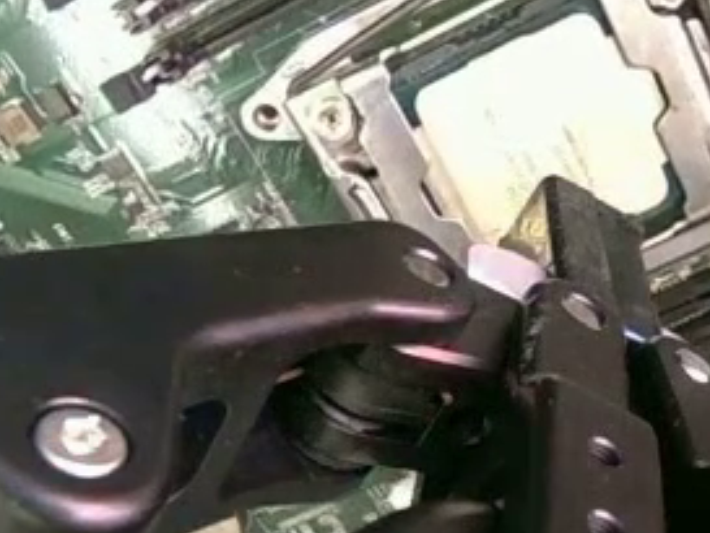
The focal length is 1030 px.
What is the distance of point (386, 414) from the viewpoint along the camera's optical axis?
0.111 metres

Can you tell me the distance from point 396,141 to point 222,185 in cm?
3.9

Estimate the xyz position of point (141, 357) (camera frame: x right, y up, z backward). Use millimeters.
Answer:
(-16, -7, -82)

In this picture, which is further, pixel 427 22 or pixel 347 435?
pixel 427 22

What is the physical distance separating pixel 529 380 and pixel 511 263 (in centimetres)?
3.7

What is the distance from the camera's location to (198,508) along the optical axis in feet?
0.326

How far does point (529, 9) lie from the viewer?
19.6 cm

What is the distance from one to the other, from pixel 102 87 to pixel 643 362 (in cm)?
13.2

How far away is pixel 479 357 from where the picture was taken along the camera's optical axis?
11.4 centimetres

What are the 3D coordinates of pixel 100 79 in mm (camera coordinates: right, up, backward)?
(-49, 37, -213)

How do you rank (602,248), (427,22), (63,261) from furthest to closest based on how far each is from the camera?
(427,22)
(602,248)
(63,261)

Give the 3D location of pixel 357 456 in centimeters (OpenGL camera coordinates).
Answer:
(0.0, -2.0, -10.9)

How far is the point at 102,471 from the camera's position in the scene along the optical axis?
71 millimetres

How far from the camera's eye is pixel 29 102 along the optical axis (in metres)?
0.216

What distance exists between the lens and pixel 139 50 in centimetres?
20.8

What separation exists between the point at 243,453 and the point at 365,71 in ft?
0.363

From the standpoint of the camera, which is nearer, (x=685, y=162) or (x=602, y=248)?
(x=602, y=248)

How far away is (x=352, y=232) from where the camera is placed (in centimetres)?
11.3

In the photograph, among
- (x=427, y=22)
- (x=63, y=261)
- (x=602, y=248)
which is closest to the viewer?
(x=63, y=261)

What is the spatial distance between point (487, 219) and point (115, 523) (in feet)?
0.491

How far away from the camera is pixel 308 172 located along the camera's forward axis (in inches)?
8.57

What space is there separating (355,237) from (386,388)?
17mm
